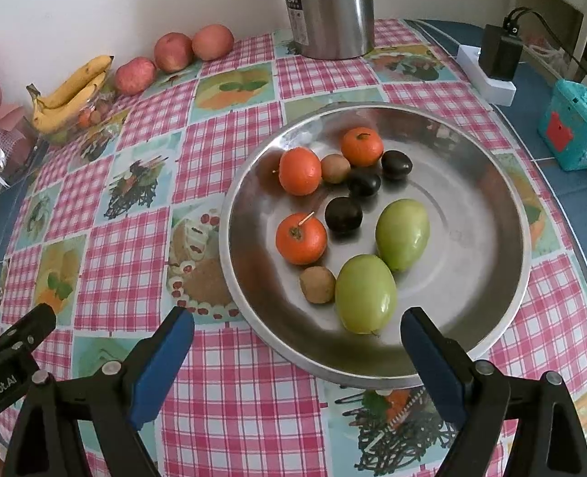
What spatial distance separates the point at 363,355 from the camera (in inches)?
6.27

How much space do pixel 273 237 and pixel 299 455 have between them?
16.3cm

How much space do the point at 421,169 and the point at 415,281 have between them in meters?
0.103

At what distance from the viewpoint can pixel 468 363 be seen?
65 millimetres

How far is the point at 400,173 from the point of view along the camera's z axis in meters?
0.212

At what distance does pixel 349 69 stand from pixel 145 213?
11.95 inches

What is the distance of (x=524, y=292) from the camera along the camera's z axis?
0.132 metres

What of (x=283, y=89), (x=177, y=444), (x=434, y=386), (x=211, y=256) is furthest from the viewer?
(x=283, y=89)

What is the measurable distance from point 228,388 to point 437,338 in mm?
149

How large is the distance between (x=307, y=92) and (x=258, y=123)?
0.072 m

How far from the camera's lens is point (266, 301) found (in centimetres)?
18.3

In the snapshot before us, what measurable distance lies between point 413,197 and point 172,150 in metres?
0.266

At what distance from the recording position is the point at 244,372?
0.176 m

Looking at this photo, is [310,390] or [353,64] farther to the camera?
[353,64]

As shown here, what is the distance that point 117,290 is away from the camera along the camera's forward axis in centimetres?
22.5

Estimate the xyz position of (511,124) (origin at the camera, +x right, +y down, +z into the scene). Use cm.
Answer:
(25.6, -13.2, 23.3)

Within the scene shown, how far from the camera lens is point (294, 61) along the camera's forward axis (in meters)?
0.347

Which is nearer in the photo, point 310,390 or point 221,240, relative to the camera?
point 310,390

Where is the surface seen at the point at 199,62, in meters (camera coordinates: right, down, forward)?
(-0.169, -0.316, 0.410)

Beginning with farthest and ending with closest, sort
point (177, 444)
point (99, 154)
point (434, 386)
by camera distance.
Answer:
1. point (99, 154)
2. point (177, 444)
3. point (434, 386)

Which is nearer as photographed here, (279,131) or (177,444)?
(177,444)

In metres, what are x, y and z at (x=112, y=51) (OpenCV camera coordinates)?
(-0.360, -0.369, 0.371)

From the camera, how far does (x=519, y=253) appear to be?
147mm
